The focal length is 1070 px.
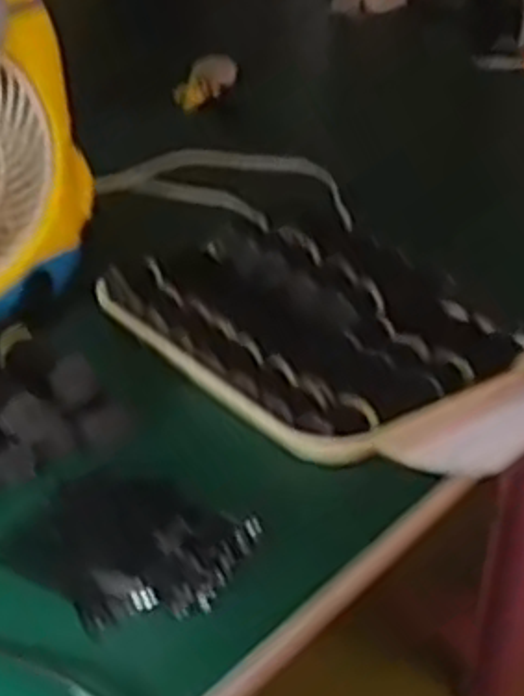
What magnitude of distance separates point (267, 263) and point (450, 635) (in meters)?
0.760

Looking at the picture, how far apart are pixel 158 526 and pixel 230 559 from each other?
45 mm

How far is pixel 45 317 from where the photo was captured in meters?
0.838

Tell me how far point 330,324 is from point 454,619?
754mm

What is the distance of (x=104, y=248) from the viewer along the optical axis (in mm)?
988

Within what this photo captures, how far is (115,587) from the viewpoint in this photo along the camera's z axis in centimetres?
57.2

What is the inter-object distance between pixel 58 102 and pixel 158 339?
7.45 inches

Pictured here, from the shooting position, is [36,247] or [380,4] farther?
[380,4]

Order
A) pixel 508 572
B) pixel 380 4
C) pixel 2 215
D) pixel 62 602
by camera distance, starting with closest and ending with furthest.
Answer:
pixel 62 602 → pixel 2 215 → pixel 508 572 → pixel 380 4

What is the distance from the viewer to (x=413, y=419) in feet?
2.529

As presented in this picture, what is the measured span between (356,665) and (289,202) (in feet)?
2.372

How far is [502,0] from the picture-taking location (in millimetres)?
1712

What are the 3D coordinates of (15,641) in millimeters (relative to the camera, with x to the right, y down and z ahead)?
(-128, 153, 544)

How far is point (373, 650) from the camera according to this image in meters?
1.419

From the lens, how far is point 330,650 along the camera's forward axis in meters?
1.426

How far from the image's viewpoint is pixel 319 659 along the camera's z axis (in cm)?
143.3

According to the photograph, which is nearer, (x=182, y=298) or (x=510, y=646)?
(x=182, y=298)

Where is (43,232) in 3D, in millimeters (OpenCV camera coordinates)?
(-169, -89, 825)

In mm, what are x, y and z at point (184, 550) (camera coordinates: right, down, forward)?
(-43, 113, 586)

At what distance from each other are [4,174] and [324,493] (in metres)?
0.328

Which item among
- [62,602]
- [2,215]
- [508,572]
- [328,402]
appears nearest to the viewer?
[62,602]

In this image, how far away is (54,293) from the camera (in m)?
0.845

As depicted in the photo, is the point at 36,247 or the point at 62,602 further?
the point at 36,247
